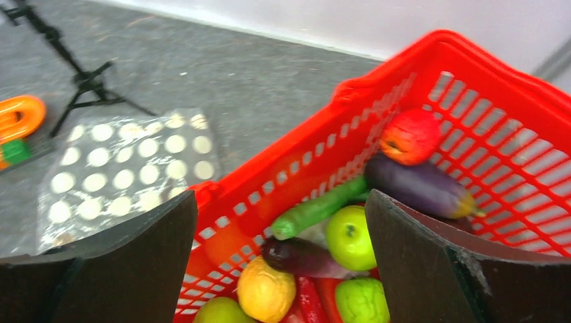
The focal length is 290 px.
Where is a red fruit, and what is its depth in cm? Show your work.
Pixel: (411, 135)
Edges: (390, 158), (434, 115)
Apparent span = sqrt((434 - 390)^2 + (158 - 115)^2) = 62 px
True span ≈ 6.9 cm
Distance from the camera = focal length * true span / apparent span = 290 * 6.9 / 62 = 32.3 cm
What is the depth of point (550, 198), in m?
0.31
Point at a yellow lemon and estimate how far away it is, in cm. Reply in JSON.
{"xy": [266, 291], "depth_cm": 33.8}
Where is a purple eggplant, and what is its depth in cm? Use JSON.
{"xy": [418, 186], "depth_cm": 36.5}
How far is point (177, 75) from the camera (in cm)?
58.5
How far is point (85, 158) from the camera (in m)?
0.44
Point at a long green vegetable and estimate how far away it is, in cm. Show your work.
Pixel: (316, 209)
Edges: (314, 198), (325, 218)
Apparent span = sqrt((325 - 314)^2 + (218 - 198)^2) = 23 px
True span ≈ 2.9 cm
Distance from the camera = focal length * true span / apparent span = 290 * 2.9 / 23 = 36.6 cm
